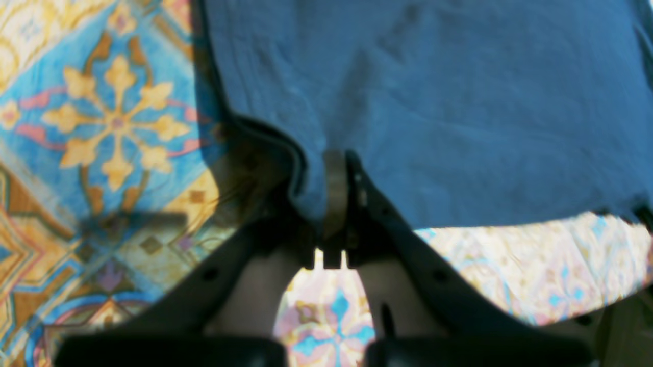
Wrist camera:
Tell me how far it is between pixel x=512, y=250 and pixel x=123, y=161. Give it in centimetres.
28.8 centimetres
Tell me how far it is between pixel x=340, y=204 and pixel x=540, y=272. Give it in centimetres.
25.5 centimetres
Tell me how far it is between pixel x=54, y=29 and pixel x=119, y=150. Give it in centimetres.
6.2 centimetres
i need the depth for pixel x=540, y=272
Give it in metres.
0.253 metres
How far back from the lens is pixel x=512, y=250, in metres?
0.239 metres
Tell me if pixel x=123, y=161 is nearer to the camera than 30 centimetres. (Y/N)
Y
